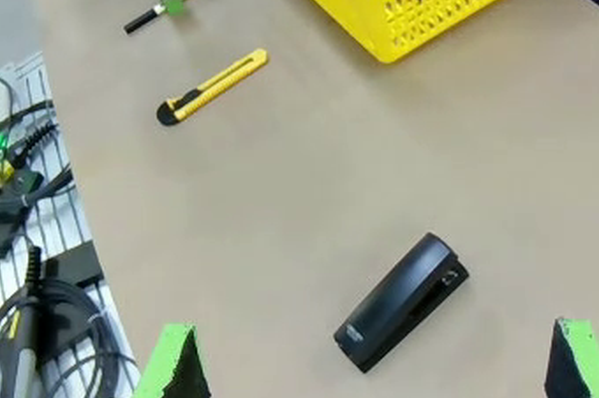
- please estimate depth for the black stapler
(in m)
- 0.469 m
- The black stapler length? (in m)
- 0.113 m
